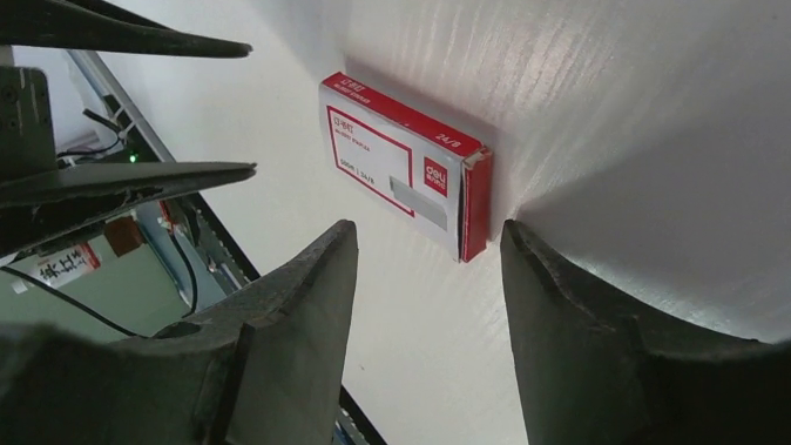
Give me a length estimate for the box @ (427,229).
7.3cm

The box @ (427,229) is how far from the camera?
16.2cm

